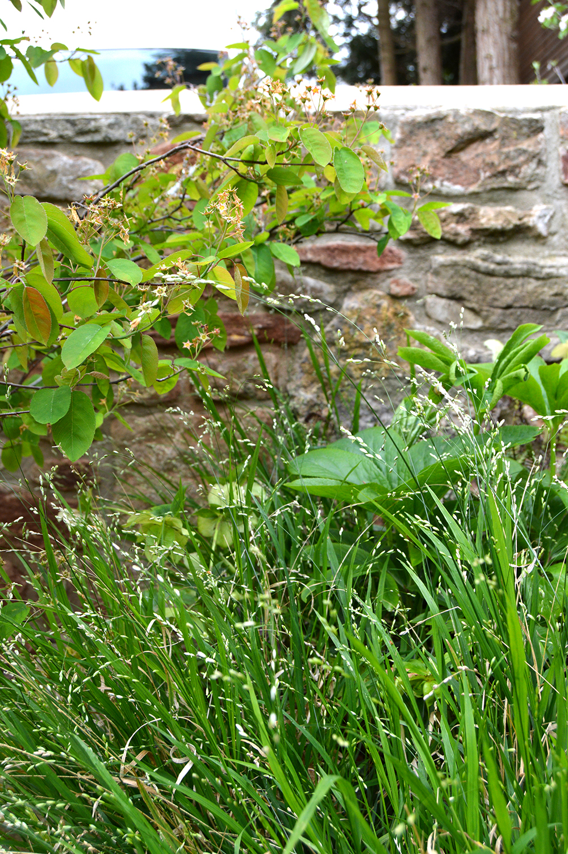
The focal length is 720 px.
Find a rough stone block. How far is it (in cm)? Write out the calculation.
Position in the image: (483, 223)
Edge pixels: (400, 238), (552, 216)
Span in pixels = √((552 - 400)² + (238 - 216)²) = 154 px
True span ≈ 31.0 cm
Depth = focal length × true span / span in pixels = 720 × 31.0 / 154 = 144.9 cm
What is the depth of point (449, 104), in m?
1.460
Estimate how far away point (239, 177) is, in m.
1.043
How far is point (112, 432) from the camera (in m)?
1.442
